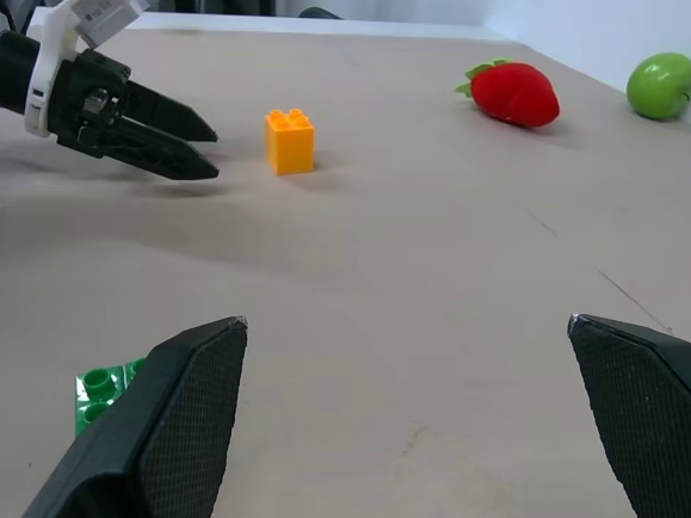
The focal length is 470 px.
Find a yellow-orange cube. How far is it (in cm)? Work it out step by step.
Position in the image: (289, 130)
Endpoints: (290, 111), (290, 173)
Apparent size = 173 - 111 = 62 px
Physical size ≈ 4.7 cm
Depth = focal length * physical size / apparent size = 470 * 4.7 / 62 = 35.6 cm
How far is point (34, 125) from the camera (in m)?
0.281
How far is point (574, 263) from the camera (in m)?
0.314
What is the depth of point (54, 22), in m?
0.266
